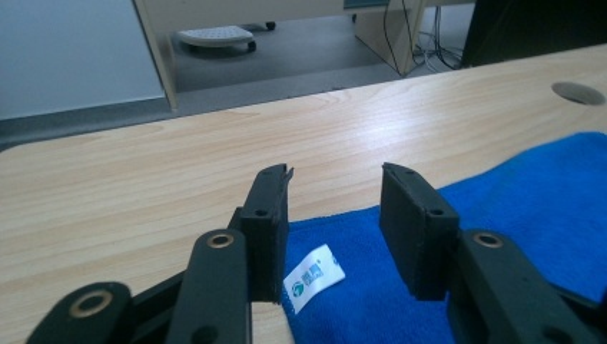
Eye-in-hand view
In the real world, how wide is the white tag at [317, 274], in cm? I'd put it at 1.9 cm.
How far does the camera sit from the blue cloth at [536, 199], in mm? Roughly 213 mm from the viewpoint.
